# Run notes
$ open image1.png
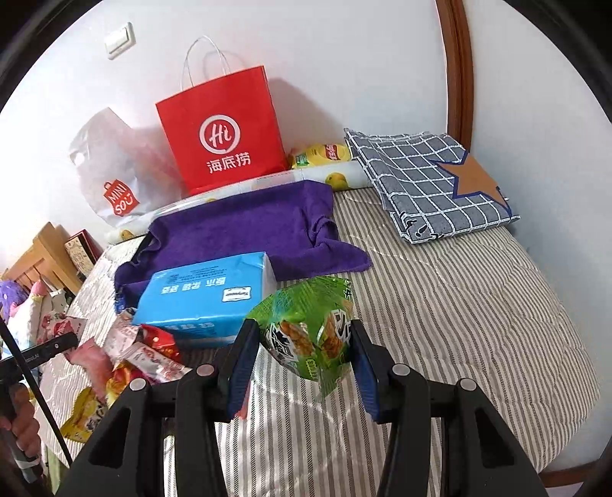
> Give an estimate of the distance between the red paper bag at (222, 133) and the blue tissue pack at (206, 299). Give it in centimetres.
34.5
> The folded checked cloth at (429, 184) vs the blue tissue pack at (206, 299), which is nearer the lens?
blue tissue pack
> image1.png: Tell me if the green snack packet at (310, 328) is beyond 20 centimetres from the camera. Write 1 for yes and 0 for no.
0
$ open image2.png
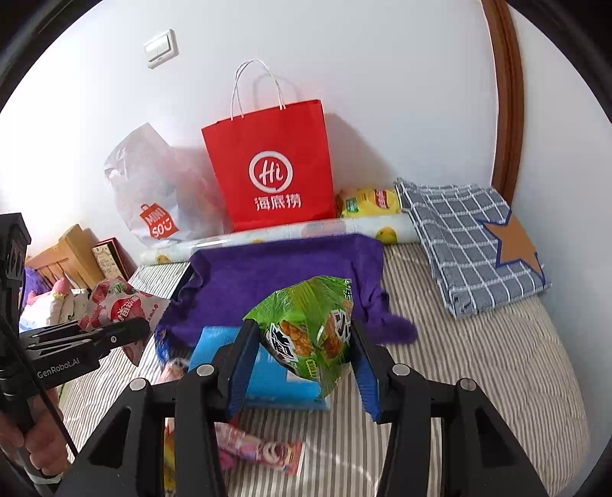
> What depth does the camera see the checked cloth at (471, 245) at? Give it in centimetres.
34.2
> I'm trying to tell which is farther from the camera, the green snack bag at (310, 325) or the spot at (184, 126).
spot at (184, 126)
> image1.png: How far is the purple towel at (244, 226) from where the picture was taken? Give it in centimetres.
39.5
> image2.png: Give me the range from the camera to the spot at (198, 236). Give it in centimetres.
49.0
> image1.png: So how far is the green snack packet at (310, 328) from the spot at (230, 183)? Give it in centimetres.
44.9
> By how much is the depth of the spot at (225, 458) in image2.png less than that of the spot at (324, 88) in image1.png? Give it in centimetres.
27.0
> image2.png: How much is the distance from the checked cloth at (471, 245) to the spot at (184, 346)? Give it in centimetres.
50.4
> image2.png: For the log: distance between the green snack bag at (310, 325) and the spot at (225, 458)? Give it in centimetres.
17.5
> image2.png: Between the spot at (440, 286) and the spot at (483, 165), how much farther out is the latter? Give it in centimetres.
11.2
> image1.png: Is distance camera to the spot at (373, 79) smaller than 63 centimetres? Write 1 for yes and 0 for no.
1
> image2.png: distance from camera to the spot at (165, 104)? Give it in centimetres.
39.3
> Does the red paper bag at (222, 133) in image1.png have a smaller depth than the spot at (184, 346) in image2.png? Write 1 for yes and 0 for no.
0
